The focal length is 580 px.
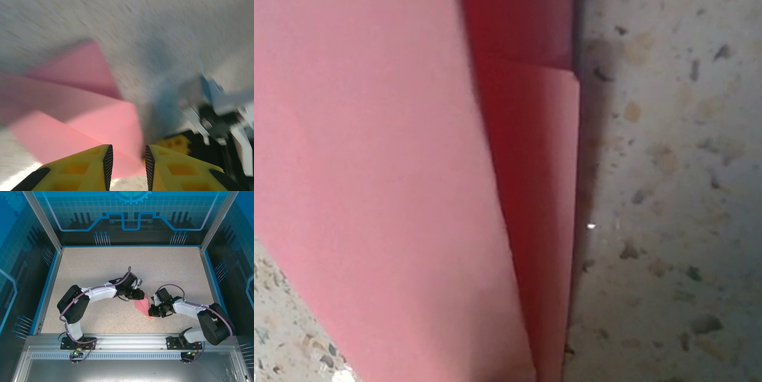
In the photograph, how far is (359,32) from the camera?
0.081m

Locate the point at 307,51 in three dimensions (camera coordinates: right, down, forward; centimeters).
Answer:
(-3.0, -2.1, 8.6)

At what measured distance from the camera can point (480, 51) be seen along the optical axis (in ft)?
0.237

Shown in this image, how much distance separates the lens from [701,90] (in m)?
0.064

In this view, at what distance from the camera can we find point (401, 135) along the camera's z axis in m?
0.082

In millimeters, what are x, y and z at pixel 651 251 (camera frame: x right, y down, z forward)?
(17, 8, 71)

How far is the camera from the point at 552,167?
7.3cm

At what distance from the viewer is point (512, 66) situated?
71 millimetres

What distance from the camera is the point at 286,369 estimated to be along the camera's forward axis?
0.116 metres

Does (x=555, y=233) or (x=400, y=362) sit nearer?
(x=555, y=233)

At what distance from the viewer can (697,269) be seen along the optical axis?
0.225 feet

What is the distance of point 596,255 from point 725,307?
0.65 inches

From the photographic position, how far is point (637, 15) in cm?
6.5

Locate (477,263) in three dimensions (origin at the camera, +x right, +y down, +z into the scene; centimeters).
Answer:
(-0.4, 1.0, 8.1)

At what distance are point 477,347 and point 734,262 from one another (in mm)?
39

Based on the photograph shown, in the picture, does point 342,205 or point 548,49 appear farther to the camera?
point 342,205

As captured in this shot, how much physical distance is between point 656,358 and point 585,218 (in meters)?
0.021

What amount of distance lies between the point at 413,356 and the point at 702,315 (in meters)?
0.048
